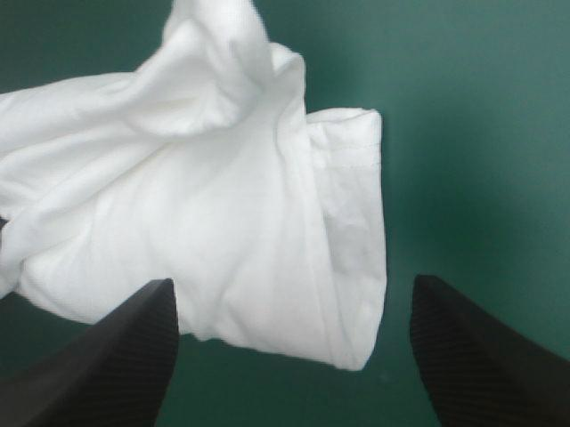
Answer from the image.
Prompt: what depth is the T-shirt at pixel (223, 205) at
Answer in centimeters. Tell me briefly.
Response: The camera sees the T-shirt at pixel (223, 205) at a depth of 18.8 centimeters.

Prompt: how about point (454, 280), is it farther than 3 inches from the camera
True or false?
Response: true

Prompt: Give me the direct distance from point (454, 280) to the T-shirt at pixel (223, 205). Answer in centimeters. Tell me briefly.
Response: Measured point to point, point (454, 280) and the T-shirt at pixel (223, 205) are 9.7 centimeters apart.

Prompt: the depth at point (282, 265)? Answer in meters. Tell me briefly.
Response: Along the camera's viewing axis, point (282, 265) is 0.178 meters out.

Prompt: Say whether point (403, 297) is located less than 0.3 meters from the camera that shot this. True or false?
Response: true

